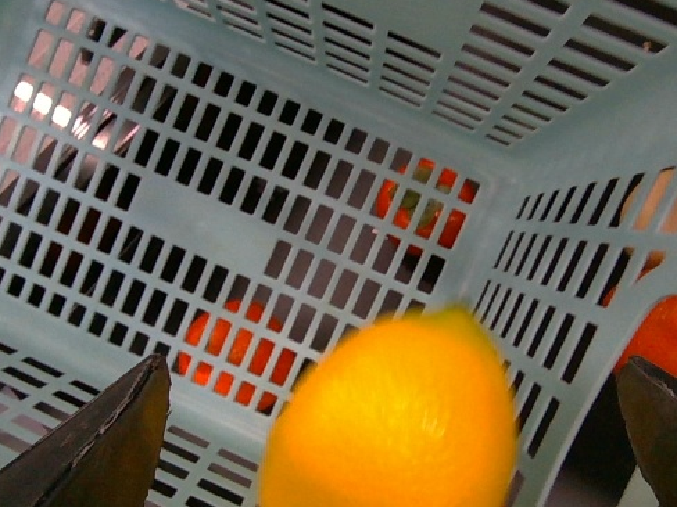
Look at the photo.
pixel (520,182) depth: 31 centimeters.
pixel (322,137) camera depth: 32 centimeters.
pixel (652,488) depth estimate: 9 centimeters.
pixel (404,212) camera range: 32 centimeters.
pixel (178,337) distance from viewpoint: 33 centimeters.
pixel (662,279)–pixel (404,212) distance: 18 centimeters.
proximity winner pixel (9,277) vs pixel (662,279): Pixel (662,279).
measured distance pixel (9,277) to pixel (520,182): 30 centimeters.
